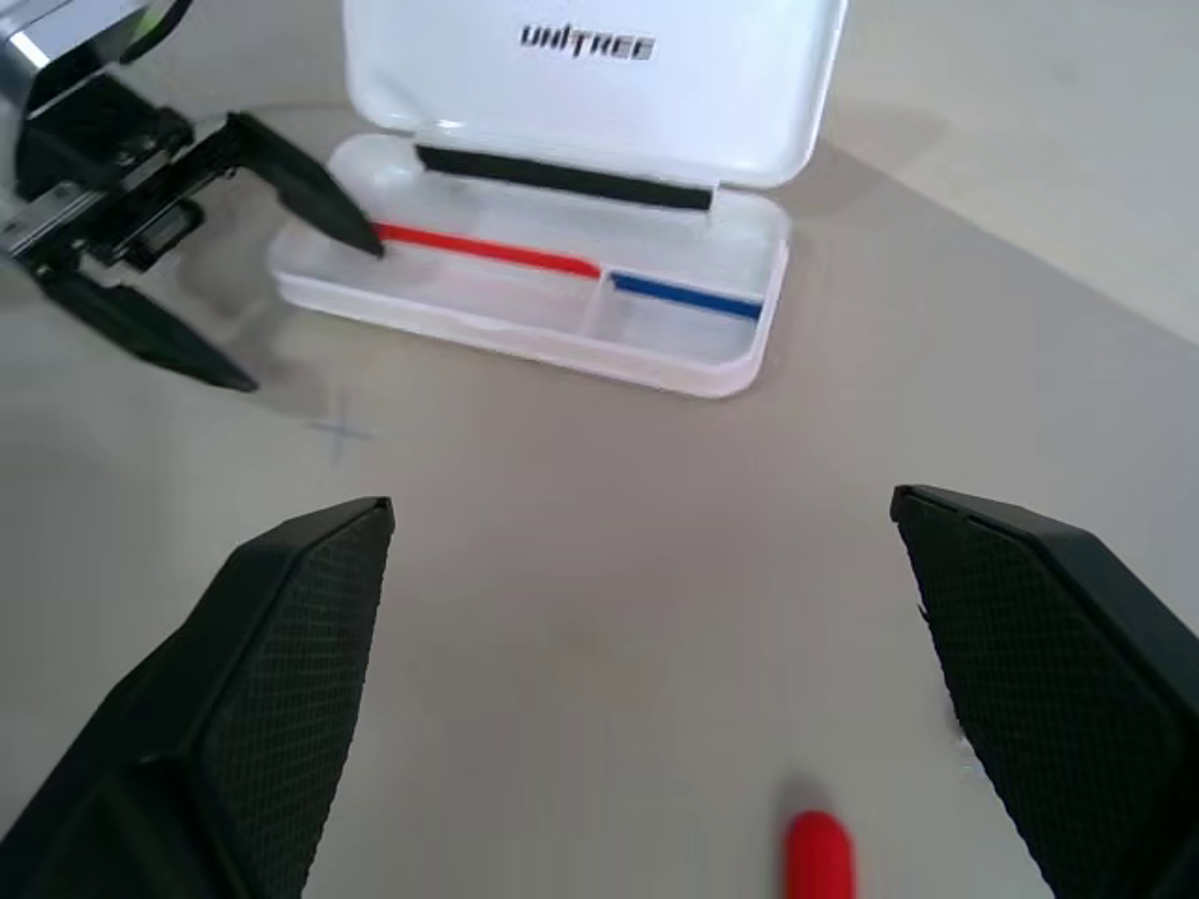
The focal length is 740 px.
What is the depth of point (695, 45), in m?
0.280
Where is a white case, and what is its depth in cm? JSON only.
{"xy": [677, 92], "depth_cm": 28.9}
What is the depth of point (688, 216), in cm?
30.3
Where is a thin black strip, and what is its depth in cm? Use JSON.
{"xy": [463, 163], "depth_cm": 32.2}
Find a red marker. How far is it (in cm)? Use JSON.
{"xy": [817, 856], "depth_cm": 18.6}
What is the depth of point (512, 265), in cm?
30.1
